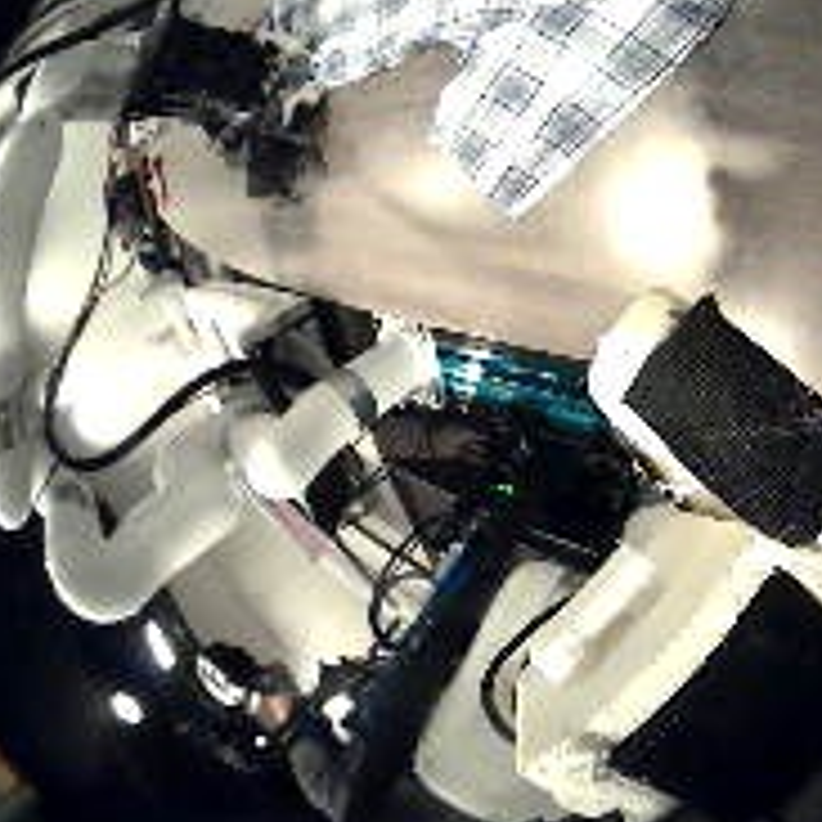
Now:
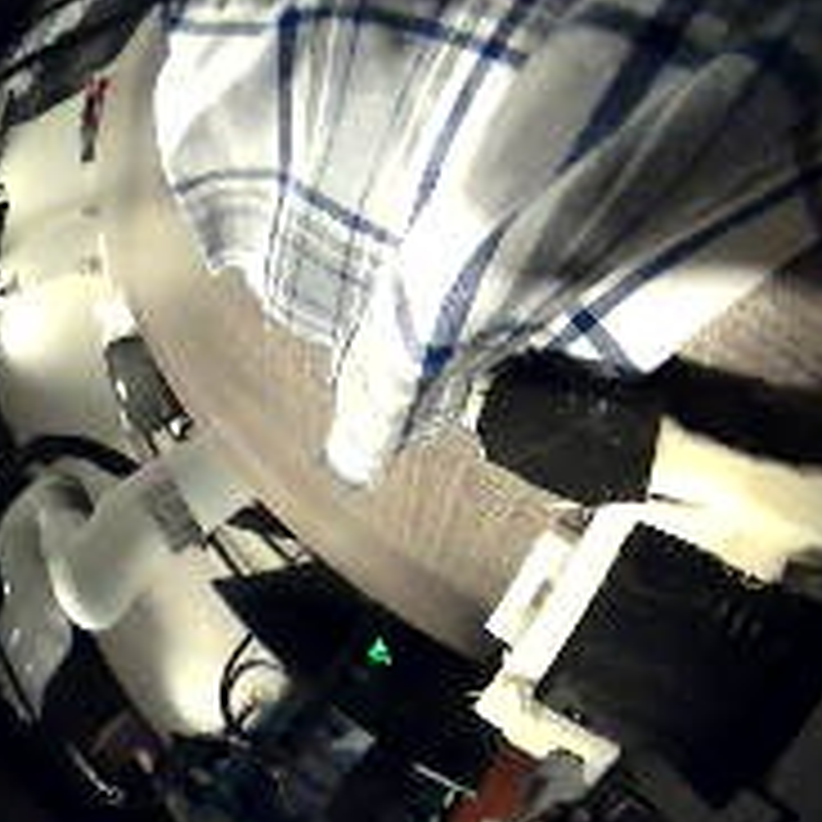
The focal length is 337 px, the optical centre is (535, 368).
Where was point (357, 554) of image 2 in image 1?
[516, 298]
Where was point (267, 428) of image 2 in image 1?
[466, 247]
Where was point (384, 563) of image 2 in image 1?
[531, 289]
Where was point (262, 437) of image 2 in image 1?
[461, 257]
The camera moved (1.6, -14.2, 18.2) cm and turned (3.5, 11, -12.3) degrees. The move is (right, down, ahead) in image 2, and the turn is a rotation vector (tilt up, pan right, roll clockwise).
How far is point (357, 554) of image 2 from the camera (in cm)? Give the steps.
Same point in image 1: (516, 298)
Lens distortion: too large to triangulate
Depth ≈ 13.2 cm
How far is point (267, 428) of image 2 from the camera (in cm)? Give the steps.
Same point in image 1: (466, 247)
Lens distortion: too large to triangulate
Depth ≈ 12.1 cm
